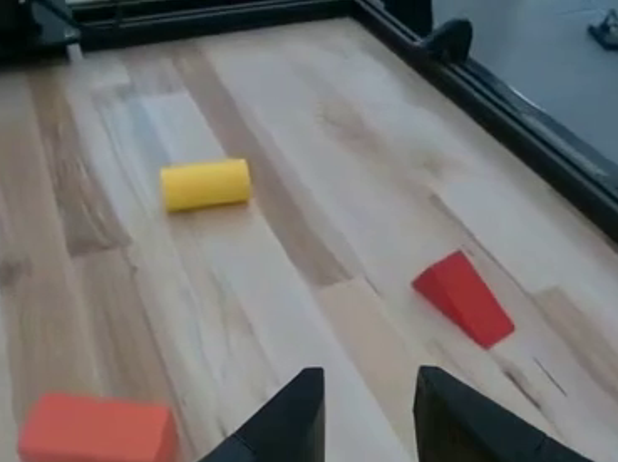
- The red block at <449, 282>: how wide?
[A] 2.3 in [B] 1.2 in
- B
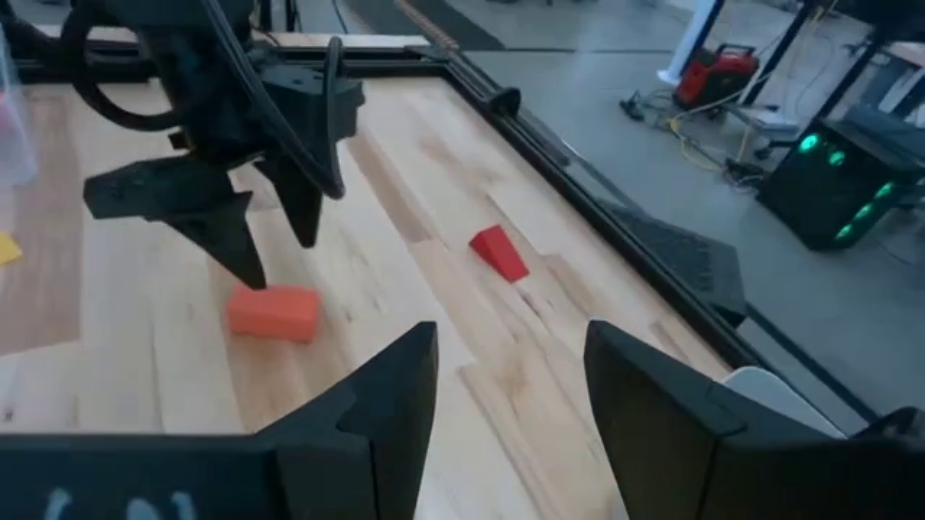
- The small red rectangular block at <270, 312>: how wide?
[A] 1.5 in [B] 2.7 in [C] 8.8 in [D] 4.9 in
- A
